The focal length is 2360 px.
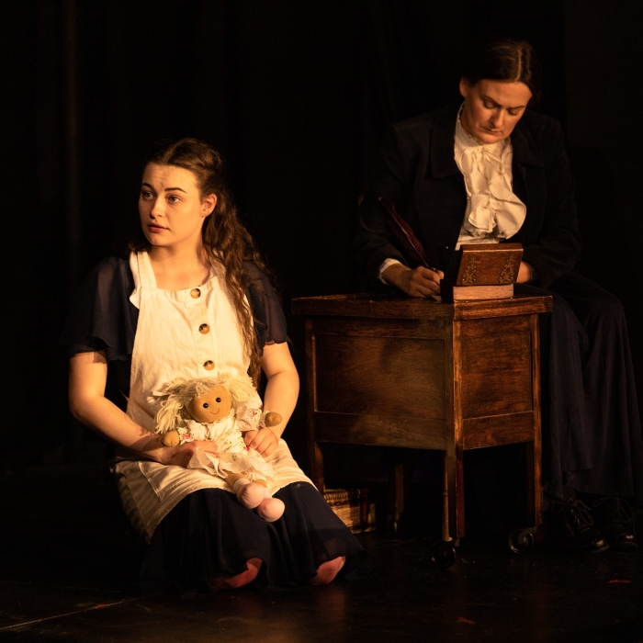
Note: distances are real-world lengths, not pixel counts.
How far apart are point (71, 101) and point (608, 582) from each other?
3.98 m

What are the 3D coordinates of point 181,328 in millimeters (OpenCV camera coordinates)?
(-393, 19, 6629)

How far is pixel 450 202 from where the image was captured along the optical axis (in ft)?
25.5

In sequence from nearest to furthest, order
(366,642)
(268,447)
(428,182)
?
1. (366,642)
2. (268,447)
3. (428,182)

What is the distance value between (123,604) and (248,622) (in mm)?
457

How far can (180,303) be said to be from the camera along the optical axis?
21.9 ft

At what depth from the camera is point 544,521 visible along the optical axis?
729 centimetres

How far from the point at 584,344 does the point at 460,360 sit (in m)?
0.92

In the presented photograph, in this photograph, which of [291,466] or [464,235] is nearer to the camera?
[291,466]

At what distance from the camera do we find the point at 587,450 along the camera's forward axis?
23.6ft

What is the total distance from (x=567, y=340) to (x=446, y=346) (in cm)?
69

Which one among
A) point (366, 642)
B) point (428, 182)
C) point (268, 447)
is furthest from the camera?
point (428, 182)

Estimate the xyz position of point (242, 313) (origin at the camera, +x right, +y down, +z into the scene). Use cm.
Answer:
(-23, -2, 684)

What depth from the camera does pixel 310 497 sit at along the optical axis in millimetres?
6336

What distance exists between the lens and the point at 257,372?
6992mm

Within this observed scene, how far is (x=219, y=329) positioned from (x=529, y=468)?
41.6 inches

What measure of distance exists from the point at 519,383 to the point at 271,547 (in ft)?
3.78

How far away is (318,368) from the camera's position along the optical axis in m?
7.28

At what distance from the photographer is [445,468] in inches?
263

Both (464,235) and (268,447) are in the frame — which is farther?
(464,235)

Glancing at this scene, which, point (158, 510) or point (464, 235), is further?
point (464, 235)

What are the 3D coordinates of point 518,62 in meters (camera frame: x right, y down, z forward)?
(0.61, -0.81, 7.36)

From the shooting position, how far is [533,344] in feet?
23.0
